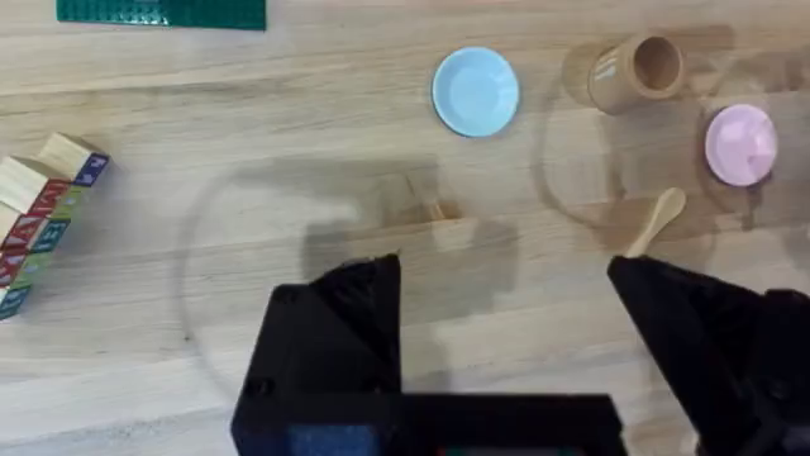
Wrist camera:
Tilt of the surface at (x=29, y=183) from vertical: 88°
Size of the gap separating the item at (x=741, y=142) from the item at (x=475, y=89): 19cm
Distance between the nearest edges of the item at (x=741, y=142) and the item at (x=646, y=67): 8cm
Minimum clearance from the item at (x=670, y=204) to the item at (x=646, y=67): 9cm
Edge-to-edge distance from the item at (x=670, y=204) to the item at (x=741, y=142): 4cm
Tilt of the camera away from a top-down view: 9°
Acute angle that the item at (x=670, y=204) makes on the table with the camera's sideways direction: 44°
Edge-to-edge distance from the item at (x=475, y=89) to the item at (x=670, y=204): 17cm
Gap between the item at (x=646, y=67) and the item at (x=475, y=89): 7cm
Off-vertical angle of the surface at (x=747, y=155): 83°
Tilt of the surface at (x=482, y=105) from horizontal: 2°
